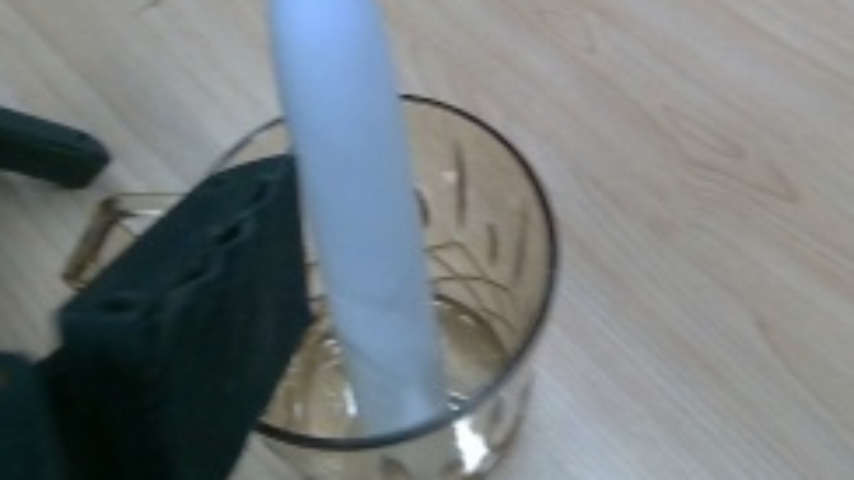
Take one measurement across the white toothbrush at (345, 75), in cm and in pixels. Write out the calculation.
Actual size: about 2.2 cm
Edge pixels: (281, 88), (394, 66)
Apparent size = sqrt((394 - 281)^2 + (88 - 66)^2) = 115 px
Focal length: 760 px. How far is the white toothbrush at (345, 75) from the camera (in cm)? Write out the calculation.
Distance = focal length * actual size / apparent size = 760 * 2.2 / 115 = 14.5 cm
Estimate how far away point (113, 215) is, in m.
0.180
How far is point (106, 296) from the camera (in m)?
0.064
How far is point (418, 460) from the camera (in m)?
0.152
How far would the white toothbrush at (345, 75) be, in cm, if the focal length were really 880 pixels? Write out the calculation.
Distance = focal length * actual size / apparent size = 880 * 2.2 / 115 = 16.8 cm
